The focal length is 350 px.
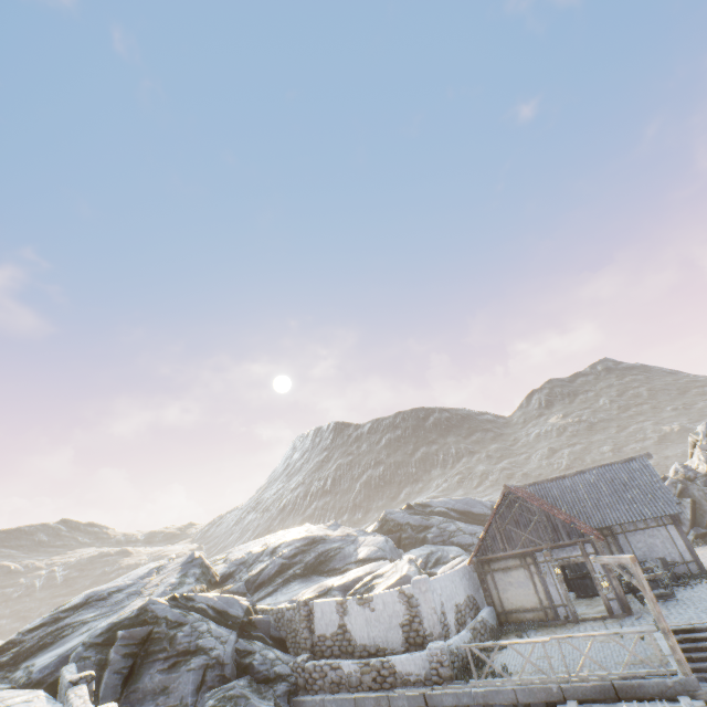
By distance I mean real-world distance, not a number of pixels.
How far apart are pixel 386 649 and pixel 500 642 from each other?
16.9 ft

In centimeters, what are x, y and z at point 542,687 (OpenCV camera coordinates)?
(595, 1049, 1109)

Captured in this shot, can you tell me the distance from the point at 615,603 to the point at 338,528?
2302 cm

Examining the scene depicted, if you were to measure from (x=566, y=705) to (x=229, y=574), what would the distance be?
76.3ft

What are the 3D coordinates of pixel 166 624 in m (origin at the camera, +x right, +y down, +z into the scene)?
(-8.29, 12.01, 15.66)

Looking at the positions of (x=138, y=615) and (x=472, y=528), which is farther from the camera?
(x=472, y=528)

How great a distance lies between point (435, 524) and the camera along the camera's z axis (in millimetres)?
35062

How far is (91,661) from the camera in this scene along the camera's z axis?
15.2 metres

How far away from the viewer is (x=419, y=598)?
48.1 feet

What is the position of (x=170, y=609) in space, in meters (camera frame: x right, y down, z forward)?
(-8.45, 11.82, 16.34)

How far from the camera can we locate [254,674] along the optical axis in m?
14.9

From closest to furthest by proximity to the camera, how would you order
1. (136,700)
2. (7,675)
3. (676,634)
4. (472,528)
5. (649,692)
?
(649,692) → (676,634) → (136,700) → (7,675) → (472,528)

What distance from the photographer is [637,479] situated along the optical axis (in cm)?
2077

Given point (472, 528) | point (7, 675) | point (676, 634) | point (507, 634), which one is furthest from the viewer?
point (472, 528)

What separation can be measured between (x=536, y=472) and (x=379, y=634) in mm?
74884

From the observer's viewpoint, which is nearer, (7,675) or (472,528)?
(7,675)

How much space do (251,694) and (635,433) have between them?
9447 centimetres

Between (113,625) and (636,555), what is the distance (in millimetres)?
26669

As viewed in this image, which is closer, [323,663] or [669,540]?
[323,663]

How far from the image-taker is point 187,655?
14.6m

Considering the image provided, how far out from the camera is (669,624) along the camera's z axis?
13.2 metres

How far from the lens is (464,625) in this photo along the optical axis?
15609 millimetres

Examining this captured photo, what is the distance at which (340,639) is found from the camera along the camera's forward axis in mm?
15648
